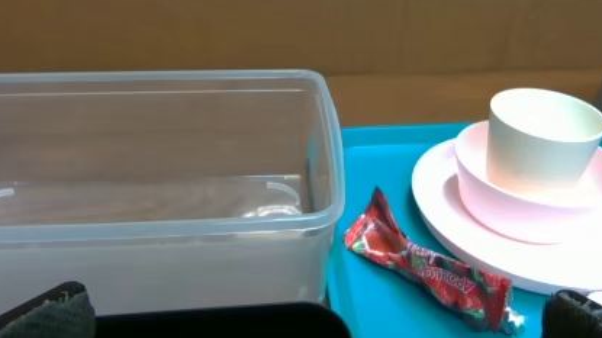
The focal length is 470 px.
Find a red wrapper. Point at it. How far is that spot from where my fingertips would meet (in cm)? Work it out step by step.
Where the fingertips would meet: pixel (316, 309), depth ≈ 9.5 cm
Red wrapper: pixel (469, 290), depth ≈ 27.2 cm
Ahead = object depth - fingertip depth = 27.2 - 9.5 = 17.7 cm
Right of the fingertips ≈ 8.7 cm
Down from the fingertips ≈ 5.2 cm
Distance = √(ahead² + right² + down²) = √(17.7² + 8.7² + 5.2²) = 20.4 cm
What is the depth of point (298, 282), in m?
0.25
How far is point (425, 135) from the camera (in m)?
0.47
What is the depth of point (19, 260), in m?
0.23
